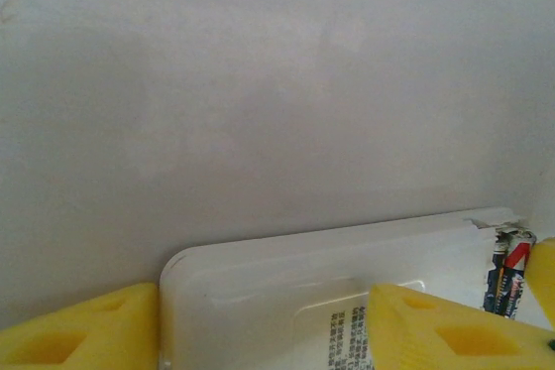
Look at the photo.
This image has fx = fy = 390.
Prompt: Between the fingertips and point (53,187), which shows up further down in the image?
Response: the fingertips

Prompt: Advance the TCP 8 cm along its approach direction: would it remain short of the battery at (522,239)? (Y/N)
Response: N

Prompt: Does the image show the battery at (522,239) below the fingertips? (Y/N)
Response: N

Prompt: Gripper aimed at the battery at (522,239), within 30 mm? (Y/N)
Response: N

